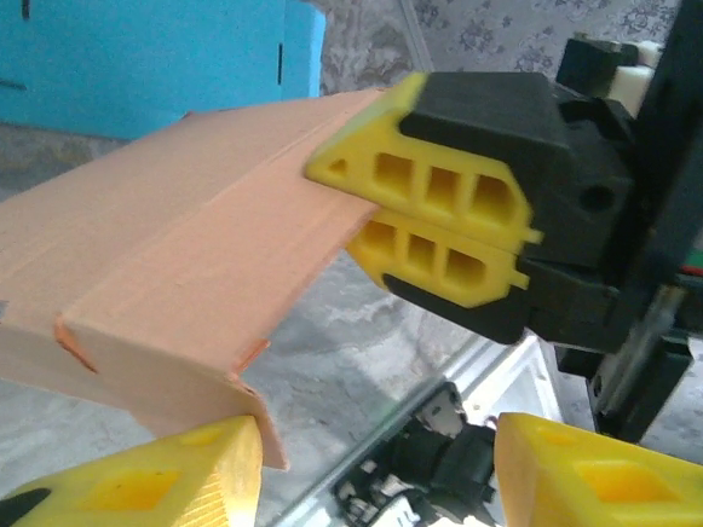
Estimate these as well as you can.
Q: The spot at (616, 196) — depth?
A: 89 millimeters
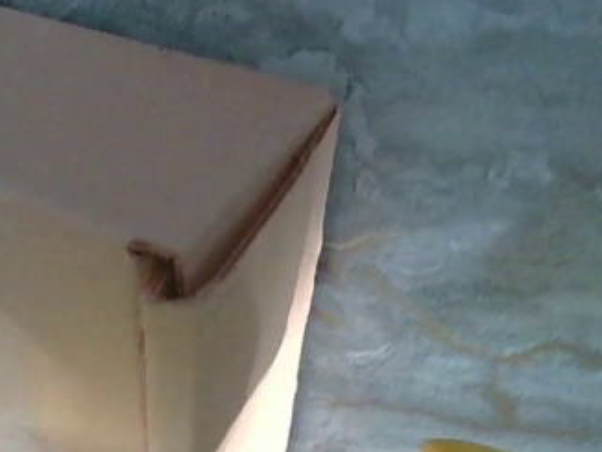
Q: The spot at (13, 395) — depth?
A: 93 millimeters
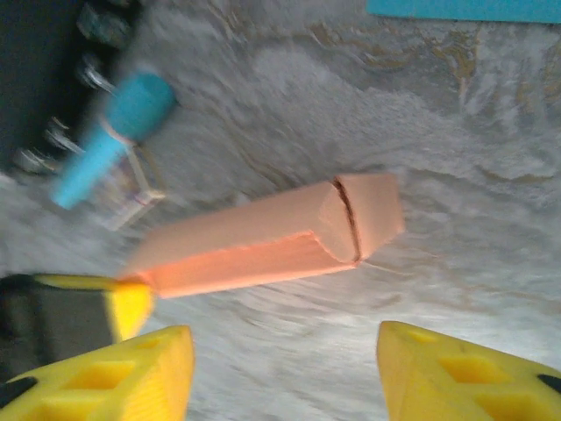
Q: The spot at (88, 121) — depth?
A: 411 millimeters
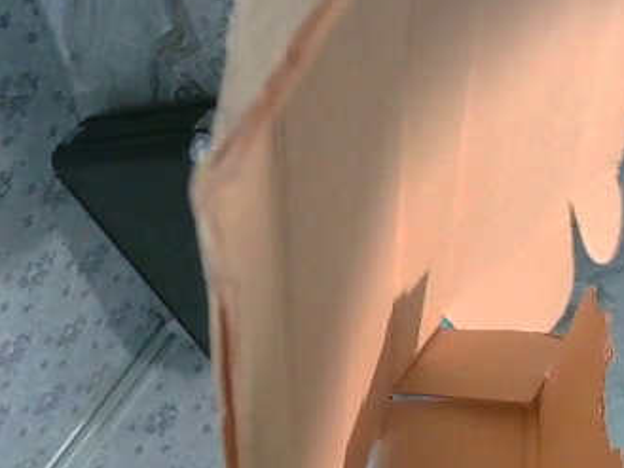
Q: The spot at (61, 342) — depth?
A: 795 millimeters
